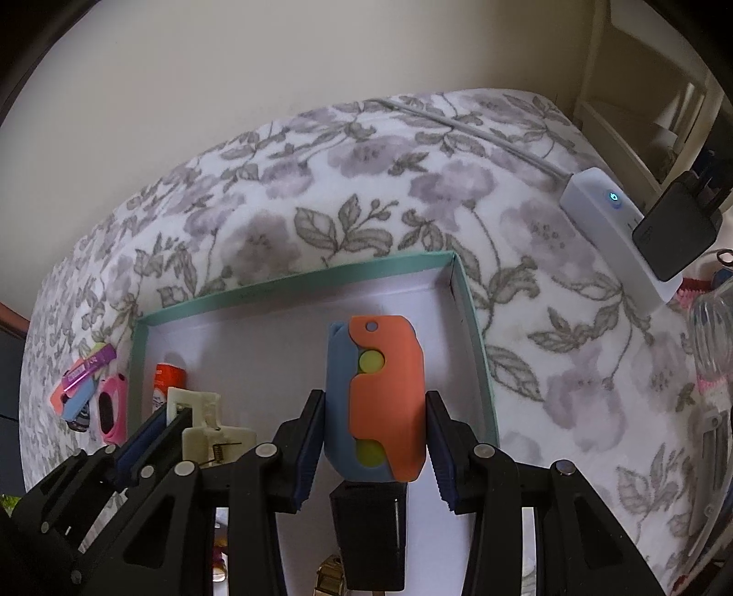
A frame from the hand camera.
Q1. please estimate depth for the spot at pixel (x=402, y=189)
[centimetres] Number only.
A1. 19.8

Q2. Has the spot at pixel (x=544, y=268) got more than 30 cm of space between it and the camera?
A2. No

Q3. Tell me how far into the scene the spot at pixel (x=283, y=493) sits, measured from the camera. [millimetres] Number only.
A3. 66

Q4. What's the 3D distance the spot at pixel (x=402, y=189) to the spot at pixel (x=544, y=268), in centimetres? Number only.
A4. 11.8

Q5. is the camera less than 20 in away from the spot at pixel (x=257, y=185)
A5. Yes

